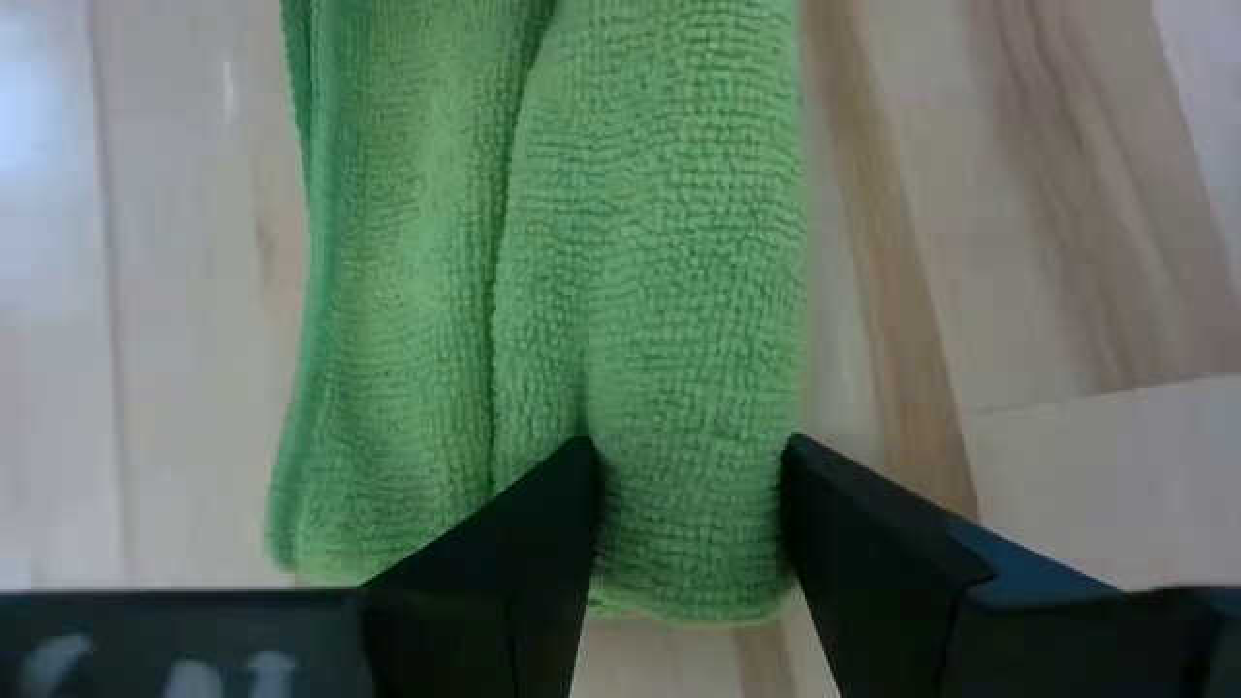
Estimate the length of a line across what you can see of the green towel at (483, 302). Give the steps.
Physical size ≈ 9.2 cm
Opposite edges: (309, 297), (800, 312)
Size in pixels = √((800 − 309)² + (312 − 297)²) = 491 px
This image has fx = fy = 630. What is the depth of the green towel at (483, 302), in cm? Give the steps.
Depth = focal length × physical size / size in pixels = 630 × 9.2 / 491 = 11.8 cm
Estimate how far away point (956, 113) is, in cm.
11.6
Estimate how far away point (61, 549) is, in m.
0.152
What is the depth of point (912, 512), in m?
0.074
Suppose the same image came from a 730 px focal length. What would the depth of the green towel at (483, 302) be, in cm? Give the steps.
Depth = focal length × physical size / size in pixels = 730 × 9.2 / 491 = 13.7 cm
